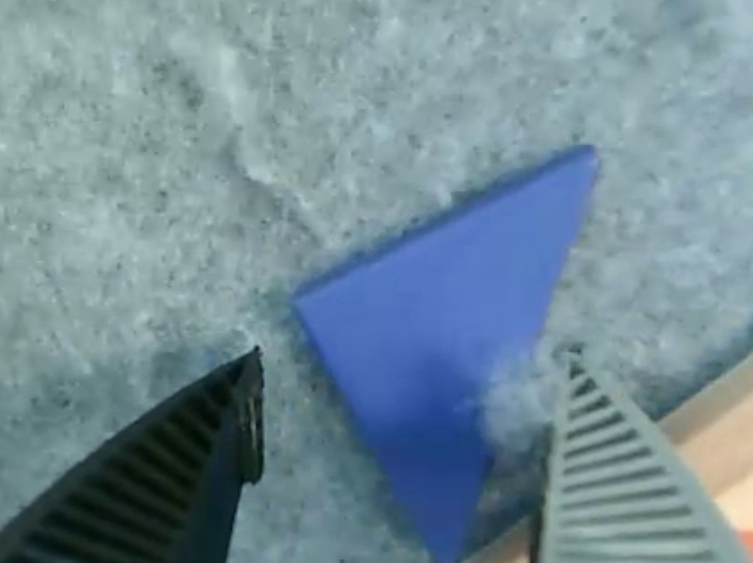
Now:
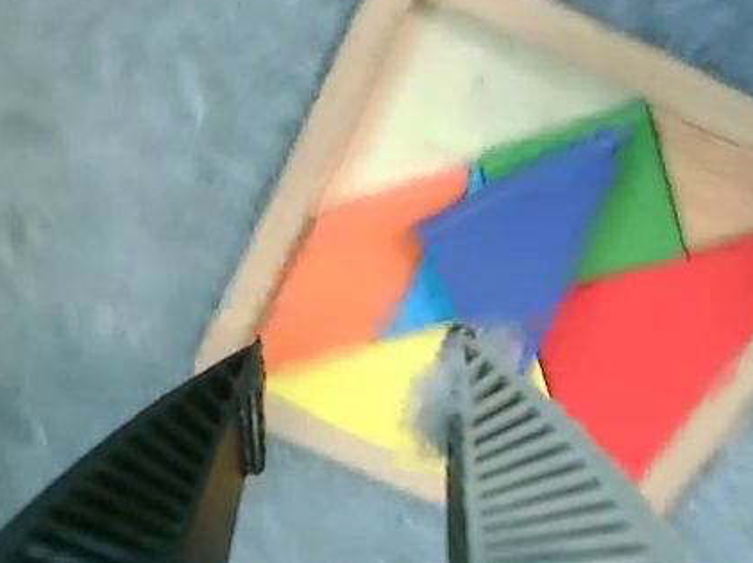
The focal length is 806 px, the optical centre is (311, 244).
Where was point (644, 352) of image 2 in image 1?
out of view
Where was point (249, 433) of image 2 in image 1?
on the gripper
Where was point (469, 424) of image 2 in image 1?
on the gripper
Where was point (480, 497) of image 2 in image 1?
on the gripper
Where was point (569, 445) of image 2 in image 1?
on the gripper
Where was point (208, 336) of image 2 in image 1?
out of view
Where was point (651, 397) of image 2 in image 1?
out of view
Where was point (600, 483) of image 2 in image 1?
on the gripper
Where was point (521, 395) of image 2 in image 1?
on the gripper
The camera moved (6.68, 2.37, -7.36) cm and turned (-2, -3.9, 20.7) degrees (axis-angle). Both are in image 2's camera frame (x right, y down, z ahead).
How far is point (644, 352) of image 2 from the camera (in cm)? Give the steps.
Match in image 1: out of view, so can't triangulate
Estimated depth ≈ 18.4 cm
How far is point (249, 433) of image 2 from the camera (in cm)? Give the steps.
Match in image 1: it moves with the camera, so can't triangulate
Estimated depth ≈ 11.7 cm
